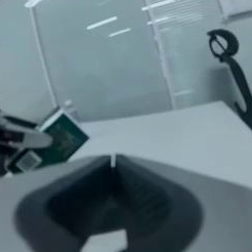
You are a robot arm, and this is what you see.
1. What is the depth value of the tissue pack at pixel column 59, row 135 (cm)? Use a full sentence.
The tissue pack at pixel column 59, row 135 lies at roughly 28.4 centimetres from the camera.
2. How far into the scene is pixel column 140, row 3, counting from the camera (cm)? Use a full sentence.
The camera is separated from pixel column 140, row 3 by 90.5 centimetres.
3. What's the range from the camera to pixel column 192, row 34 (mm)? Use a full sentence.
The range from the camera to pixel column 192, row 34 is 939 millimetres.
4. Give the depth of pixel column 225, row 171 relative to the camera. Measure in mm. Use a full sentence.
Looking through the camera, pixel column 225, row 171 is about 401 millimetres away.
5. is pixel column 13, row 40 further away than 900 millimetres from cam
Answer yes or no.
Yes.
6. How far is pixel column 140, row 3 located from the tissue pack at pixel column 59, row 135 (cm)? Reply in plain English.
Straight-line distance, pixel column 140, row 3 to the tissue pack at pixel column 59, row 135: 113.6 centimetres.
